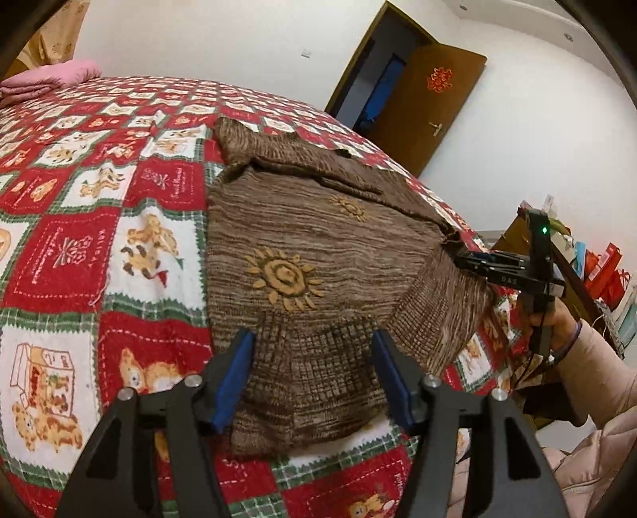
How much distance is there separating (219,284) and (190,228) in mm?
49

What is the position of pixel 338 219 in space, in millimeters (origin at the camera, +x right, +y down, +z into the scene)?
(25, -48, 224)

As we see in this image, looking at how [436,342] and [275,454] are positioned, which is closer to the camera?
[275,454]

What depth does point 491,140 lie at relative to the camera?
1005mm

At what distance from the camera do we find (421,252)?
0.26 metres

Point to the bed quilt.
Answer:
[80,247]

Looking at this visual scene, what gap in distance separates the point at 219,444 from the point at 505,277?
12.44 inches

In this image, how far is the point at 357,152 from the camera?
0.53 metres

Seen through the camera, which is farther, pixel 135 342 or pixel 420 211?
pixel 420 211

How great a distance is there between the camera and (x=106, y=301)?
0.284 ft

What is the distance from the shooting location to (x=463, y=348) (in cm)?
18.2

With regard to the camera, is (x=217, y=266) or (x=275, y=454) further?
(x=217, y=266)

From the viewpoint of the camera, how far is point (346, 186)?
28.4 centimetres

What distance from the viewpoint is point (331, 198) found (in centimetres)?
25.1

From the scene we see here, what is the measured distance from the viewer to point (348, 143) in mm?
574

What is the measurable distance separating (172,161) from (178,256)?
13.2 centimetres

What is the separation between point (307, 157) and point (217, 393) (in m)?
0.30

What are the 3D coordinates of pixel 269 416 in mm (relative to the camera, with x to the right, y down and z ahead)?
(-19, 65, 95)
